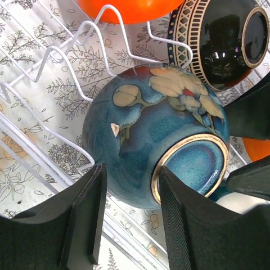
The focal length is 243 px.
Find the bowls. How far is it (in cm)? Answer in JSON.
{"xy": [143, 129], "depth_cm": 15.0}
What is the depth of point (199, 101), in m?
0.16
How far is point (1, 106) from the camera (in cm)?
23.3
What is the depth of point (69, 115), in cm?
25.5
